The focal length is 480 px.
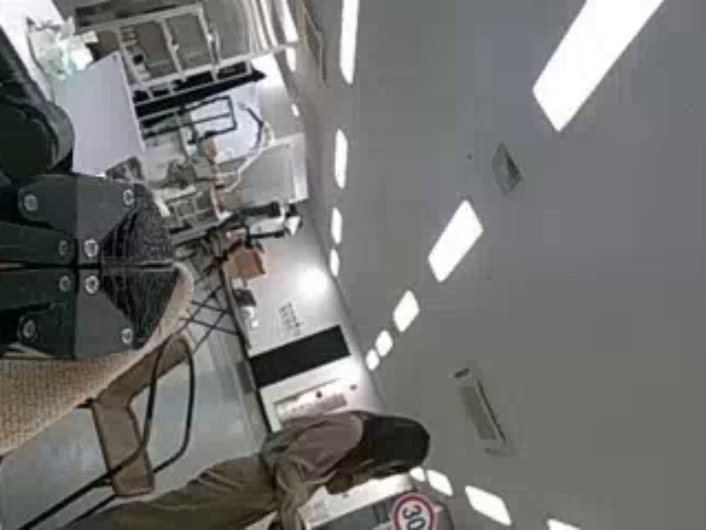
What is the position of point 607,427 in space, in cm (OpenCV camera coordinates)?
(149.7, 95.6, 286.1)

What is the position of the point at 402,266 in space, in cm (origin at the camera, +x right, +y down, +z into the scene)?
(53.1, 1.1, 523.9)

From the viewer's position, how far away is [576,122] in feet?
7.558

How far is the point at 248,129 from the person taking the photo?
5.380 metres

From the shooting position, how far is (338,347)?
26.414 ft

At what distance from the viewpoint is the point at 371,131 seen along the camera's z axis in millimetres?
4910

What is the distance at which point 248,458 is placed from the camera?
1785mm

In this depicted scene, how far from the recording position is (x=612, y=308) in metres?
2.491

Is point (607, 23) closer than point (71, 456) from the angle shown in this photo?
Yes

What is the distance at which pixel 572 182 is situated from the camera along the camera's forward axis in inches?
97.19

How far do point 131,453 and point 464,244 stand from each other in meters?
2.769

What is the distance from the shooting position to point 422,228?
14.678 feet

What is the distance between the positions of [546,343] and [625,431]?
2.223 ft

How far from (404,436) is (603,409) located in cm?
159.3

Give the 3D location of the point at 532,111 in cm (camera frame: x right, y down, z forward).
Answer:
(95.4, -81.7, 257.2)

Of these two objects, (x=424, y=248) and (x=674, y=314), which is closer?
(x=674, y=314)

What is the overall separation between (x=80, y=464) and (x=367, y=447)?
1.596 meters

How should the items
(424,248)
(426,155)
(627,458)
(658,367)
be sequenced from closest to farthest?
(658,367) < (627,458) < (426,155) < (424,248)

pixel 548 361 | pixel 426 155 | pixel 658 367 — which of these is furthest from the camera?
pixel 426 155

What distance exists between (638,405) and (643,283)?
28.64 inches

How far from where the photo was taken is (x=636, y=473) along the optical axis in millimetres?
2740

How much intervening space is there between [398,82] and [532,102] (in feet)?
5.599

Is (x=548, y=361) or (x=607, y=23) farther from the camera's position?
(x=548, y=361)
